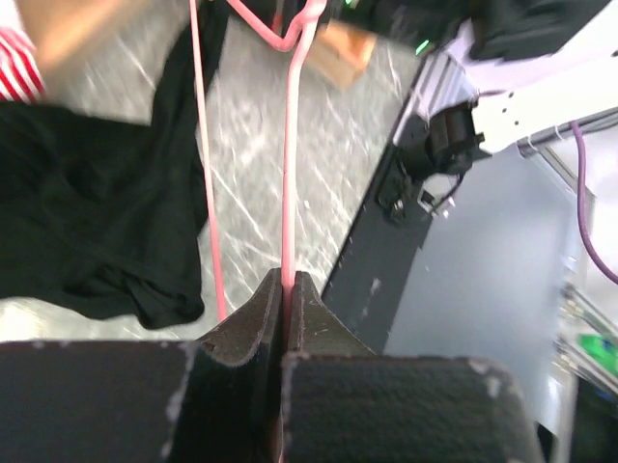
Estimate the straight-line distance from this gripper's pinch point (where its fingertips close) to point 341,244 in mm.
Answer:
385

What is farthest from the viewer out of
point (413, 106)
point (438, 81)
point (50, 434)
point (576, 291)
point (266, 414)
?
point (576, 291)

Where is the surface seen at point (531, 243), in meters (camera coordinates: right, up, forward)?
(0.456, -0.020, 0.764)

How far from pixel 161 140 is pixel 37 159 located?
11.3 cm

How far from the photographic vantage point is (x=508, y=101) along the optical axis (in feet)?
1.474

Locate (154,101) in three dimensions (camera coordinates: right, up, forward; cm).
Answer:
(-17.9, 15.4, 43.6)

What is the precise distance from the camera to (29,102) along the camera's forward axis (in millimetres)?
311

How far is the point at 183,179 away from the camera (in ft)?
1.307

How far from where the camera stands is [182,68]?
1.490 feet

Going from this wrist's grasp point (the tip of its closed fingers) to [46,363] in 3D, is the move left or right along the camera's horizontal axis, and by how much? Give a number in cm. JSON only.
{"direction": "left", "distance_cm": 1.7}

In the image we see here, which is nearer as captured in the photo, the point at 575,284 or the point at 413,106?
the point at 413,106

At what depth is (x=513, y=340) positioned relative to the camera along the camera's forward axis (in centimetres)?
67.6

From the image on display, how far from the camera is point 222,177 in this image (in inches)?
18.26

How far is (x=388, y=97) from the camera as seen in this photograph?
0.638 metres

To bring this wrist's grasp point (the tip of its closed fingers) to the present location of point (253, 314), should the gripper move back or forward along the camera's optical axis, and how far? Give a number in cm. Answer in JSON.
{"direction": "back", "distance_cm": 5.4}

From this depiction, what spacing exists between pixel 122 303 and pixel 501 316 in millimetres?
616

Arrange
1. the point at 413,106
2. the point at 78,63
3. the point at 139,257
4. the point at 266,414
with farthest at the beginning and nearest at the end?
the point at 413,106, the point at 78,63, the point at 139,257, the point at 266,414

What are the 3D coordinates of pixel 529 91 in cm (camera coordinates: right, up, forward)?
(25.8, 16.6, 43.5)

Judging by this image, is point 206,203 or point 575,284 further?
point 575,284

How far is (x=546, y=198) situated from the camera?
82.5cm

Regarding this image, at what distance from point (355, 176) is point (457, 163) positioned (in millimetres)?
143

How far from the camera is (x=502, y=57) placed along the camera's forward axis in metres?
0.263

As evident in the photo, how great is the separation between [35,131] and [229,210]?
0.205 metres

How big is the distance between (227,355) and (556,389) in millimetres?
855

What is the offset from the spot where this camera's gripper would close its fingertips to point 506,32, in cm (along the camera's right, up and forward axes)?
(13.5, 14.8, 9.3)

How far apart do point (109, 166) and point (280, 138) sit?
0.224 m

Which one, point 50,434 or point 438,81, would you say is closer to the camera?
point 50,434
